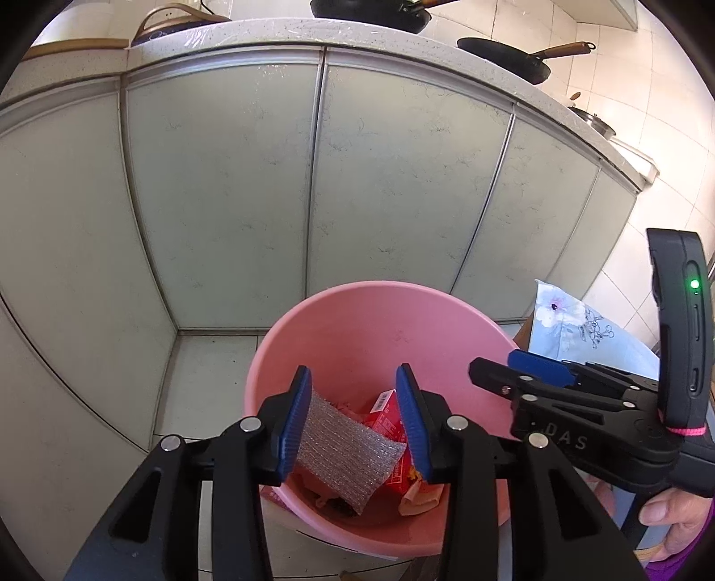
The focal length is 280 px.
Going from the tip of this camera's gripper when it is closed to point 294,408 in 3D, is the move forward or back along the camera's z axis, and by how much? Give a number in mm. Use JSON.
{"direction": "back", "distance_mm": 38}

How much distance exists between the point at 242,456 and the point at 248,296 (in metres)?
0.63

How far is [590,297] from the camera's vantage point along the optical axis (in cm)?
89.3

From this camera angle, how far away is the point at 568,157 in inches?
18.91

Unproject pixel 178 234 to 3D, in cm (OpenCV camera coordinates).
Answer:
(-37.8, -14.6, 48.7)

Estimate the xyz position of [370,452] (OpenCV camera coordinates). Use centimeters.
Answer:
(1.5, 14.9, 24.7)

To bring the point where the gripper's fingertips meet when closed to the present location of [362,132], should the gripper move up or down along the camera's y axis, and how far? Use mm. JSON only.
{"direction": "up", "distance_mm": 340}

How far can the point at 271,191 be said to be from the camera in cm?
47.6

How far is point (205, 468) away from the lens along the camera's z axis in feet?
0.21

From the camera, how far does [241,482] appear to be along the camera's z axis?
5.5 cm

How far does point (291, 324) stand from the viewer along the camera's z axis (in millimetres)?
208

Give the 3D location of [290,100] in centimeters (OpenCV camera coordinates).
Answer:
(-10.9, -34.0, 36.4)

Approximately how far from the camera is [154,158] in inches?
14.32

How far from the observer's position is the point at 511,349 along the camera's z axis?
214 mm

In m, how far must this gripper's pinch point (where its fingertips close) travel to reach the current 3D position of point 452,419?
0.06

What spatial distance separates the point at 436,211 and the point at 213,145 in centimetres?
47.4

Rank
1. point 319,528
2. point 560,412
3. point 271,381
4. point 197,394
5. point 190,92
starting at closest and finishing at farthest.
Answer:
point 560,412 < point 319,528 < point 271,381 < point 190,92 < point 197,394

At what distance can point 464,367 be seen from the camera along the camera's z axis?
0.852 feet

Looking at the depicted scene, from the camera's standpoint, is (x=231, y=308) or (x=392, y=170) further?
(x=231, y=308)

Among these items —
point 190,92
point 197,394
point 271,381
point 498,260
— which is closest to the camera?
point 271,381

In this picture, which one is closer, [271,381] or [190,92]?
[271,381]

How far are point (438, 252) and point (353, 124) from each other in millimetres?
366

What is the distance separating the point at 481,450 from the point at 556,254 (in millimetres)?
919

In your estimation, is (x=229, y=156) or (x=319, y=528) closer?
(x=319, y=528)

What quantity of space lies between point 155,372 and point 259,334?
31.6 centimetres

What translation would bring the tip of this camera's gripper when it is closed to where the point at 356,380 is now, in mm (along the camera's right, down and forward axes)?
(1, 58, 192)

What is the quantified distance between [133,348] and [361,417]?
0.50 m
